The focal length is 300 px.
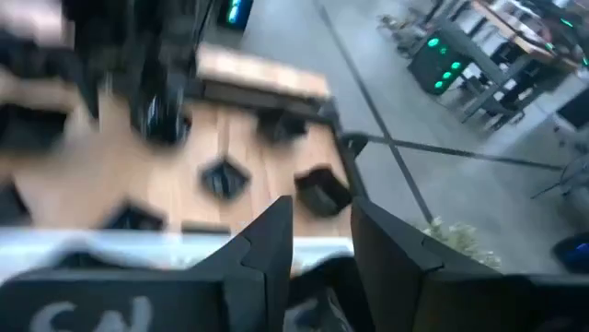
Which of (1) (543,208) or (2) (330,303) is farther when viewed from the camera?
(1) (543,208)

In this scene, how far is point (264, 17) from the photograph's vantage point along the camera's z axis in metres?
2.932

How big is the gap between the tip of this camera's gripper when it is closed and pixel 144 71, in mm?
301

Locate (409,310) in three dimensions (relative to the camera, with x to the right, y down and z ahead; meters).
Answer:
(0.025, 0.031, 0.063)

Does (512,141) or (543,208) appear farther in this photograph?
(512,141)

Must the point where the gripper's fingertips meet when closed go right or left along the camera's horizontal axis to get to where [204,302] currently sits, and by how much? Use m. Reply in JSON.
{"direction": "left", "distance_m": 0.021}

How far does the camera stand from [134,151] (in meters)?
0.433

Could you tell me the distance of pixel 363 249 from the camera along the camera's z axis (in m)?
0.091

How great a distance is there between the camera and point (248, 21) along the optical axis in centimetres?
275.3

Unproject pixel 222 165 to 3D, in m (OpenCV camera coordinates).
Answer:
(-0.112, 0.000, 0.465)

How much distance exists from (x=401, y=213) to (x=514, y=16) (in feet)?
7.831

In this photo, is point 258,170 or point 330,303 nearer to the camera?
point 330,303

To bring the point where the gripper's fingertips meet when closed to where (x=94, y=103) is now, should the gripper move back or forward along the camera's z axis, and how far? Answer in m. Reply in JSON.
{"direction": "forward", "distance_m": 0.172}

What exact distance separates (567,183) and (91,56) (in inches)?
148.64

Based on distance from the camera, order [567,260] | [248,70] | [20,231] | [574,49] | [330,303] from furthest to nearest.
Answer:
1. [574,49]
2. [567,260]
3. [248,70]
4. [20,231]
5. [330,303]

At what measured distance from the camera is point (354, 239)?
99 millimetres

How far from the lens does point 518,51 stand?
8.606 ft

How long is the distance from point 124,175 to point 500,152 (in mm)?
3418

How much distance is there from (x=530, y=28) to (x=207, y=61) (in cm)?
328.1

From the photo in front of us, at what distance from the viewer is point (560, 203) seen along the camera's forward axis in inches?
108.60

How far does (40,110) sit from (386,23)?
4403 mm

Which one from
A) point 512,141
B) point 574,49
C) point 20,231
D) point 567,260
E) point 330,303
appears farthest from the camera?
point 512,141

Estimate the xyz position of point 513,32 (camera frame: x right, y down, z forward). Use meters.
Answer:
(1.875, -1.133, 2.524)

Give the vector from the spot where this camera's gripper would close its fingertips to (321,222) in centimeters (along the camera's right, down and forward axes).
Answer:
(3.3, 7.3, 37.3)

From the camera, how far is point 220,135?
1.704 feet

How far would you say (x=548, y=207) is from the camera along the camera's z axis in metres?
2.611

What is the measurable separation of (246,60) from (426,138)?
7.374 feet
